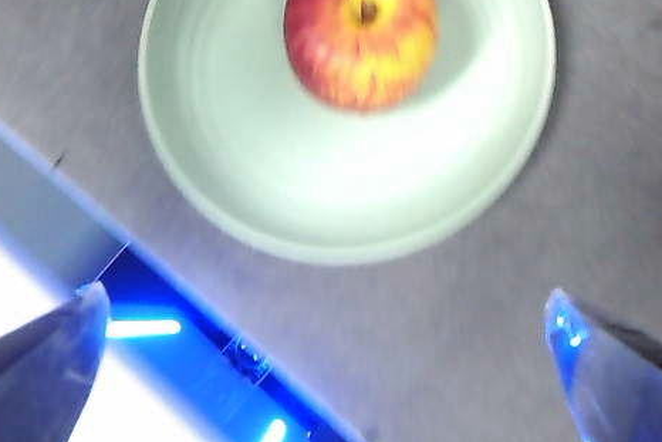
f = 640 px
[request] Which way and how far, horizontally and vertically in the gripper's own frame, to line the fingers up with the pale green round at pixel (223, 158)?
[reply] 5.6 cm to the left; 3.5 cm down.
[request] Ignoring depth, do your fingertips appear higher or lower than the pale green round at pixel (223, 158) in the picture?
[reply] Lower.
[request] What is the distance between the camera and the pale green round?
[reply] 33.1 cm.
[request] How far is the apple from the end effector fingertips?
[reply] 15.9 cm.
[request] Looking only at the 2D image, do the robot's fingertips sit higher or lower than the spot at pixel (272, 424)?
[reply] Higher.
